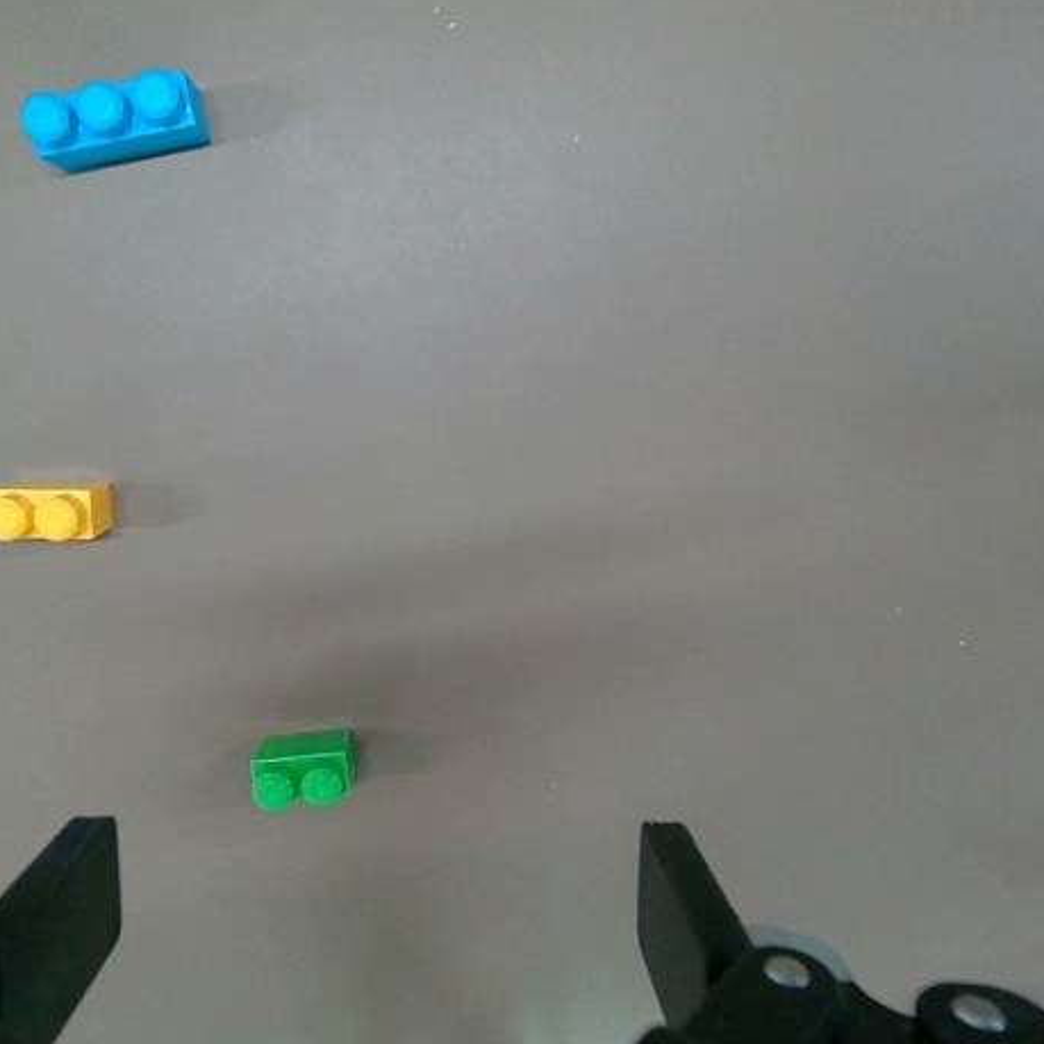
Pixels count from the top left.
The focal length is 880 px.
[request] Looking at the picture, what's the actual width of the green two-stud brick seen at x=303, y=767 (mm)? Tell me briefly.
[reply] The green two-stud brick seen at x=303, y=767: about 67 mm.
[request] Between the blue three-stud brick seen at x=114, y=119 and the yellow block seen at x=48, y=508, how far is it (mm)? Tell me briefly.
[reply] 228 mm
